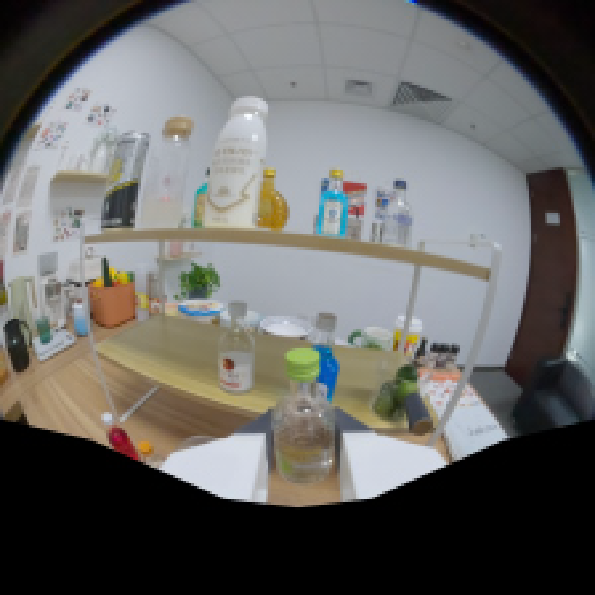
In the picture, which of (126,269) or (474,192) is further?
(474,192)

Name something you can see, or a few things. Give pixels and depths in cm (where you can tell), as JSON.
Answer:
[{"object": "top shelf", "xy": [333, 248], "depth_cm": 16.3}, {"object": "tall white bottle", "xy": [237, 163], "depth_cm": 17.3}, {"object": "blue-labelled bottle", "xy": [333, 205], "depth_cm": 26.8}, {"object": "clear bottle", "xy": [235, 351]}, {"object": "green-capped bottle", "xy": [304, 418], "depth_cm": 9.4}]

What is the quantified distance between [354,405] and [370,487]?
0.641 ft

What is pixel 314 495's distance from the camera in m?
0.236

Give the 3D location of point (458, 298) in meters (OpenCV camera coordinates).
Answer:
(1.554, -0.003, 1.858)

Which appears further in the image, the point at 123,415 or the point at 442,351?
the point at 442,351

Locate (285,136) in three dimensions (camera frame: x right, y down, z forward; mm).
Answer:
(-112, -1498, 1754)

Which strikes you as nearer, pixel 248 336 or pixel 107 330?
pixel 248 336

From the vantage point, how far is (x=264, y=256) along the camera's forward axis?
203.2 cm

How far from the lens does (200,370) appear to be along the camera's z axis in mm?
264

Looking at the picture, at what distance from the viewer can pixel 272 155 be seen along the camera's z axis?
71.39 inches

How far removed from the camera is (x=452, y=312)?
1895mm

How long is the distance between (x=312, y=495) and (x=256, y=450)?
27.1 cm

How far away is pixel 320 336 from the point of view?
211 mm

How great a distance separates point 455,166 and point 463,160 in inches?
6.18

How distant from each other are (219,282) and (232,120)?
141.7 centimetres

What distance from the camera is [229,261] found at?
2.087 meters

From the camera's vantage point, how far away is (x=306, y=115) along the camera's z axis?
1.672 meters
